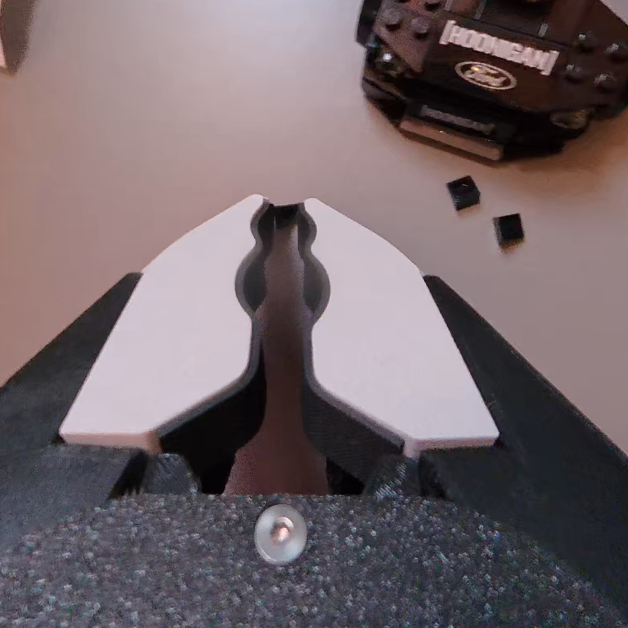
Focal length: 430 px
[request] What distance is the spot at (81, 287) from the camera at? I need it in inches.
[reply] 6.2 inches or so.
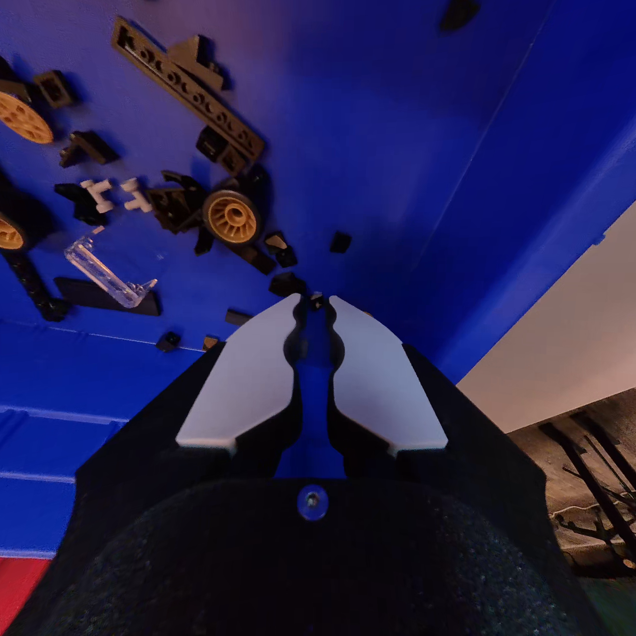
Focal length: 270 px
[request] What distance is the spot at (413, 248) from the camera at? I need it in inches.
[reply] 4.9 inches or so.
